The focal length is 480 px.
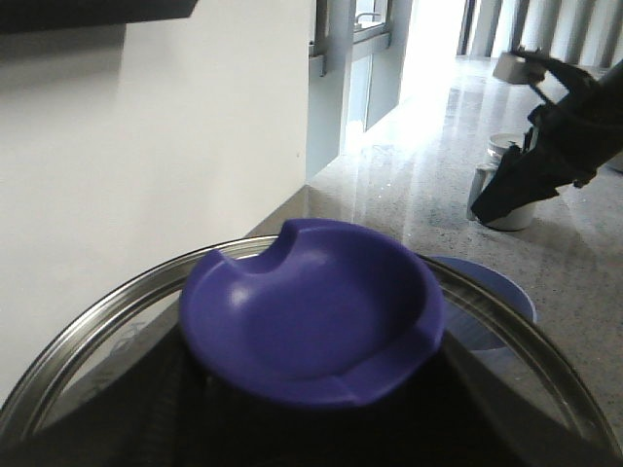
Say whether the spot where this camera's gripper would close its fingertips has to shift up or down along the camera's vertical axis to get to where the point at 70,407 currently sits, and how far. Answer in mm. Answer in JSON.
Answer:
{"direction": "down", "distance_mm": 24}

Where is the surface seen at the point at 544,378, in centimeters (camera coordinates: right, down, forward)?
(7.2, 5.1, 15.0)

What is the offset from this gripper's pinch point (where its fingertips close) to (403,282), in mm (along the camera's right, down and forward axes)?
(23, -16, 4)

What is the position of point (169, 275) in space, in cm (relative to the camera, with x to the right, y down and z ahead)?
(-5.4, 2.3, 18.2)

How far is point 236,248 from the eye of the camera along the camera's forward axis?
19.0 cm

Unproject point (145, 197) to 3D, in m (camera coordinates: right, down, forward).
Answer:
(-0.157, -0.016, 0.455)

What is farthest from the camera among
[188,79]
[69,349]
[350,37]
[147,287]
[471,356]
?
[350,37]

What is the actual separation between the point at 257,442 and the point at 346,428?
24 millimetres

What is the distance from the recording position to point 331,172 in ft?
2.844

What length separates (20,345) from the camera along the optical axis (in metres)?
0.360

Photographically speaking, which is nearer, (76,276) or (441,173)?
(76,276)

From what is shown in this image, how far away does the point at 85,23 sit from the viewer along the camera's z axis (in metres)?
0.292

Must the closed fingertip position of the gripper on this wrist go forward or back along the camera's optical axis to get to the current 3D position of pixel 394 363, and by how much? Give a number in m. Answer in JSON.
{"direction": "back", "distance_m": 0.018}

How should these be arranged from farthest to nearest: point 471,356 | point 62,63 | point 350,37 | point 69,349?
point 350,37 → point 62,63 → point 69,349 → point 471,356

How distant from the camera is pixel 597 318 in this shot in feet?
1.733

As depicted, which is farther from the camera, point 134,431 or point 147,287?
point 147,287

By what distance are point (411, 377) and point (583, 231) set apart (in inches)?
27.76

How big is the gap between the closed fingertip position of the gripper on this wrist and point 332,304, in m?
0.013

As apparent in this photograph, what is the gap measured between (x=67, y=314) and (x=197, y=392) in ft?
1.141

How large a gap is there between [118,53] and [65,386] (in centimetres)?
31.5

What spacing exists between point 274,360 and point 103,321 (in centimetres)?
8.2

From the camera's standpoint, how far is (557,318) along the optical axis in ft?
1.718

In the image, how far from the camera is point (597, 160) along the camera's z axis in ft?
1.289

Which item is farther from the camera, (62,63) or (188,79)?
(188,79)

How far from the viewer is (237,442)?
0.130m

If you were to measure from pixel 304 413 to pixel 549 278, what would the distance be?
1.804 feet

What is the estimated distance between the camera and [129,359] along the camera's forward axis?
0.495ft
